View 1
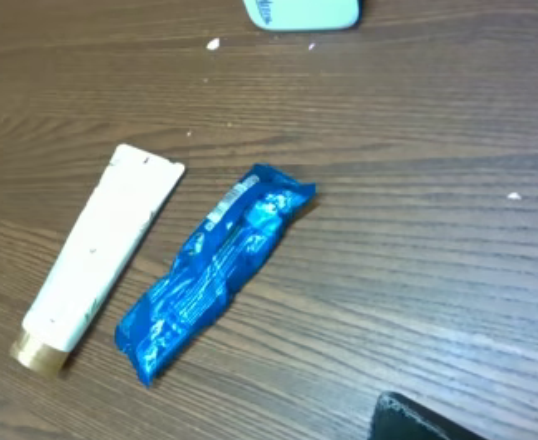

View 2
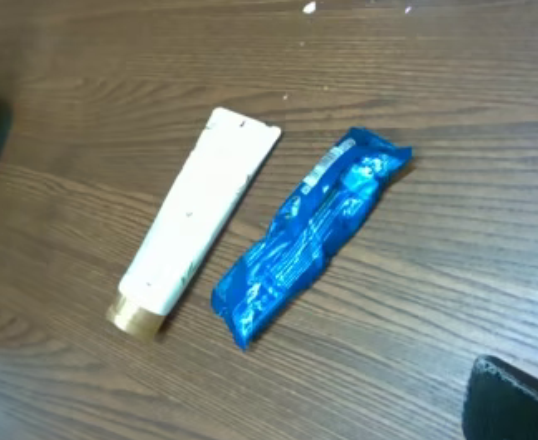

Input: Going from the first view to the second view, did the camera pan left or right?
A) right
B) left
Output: B)
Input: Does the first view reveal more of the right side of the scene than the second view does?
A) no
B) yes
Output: B)
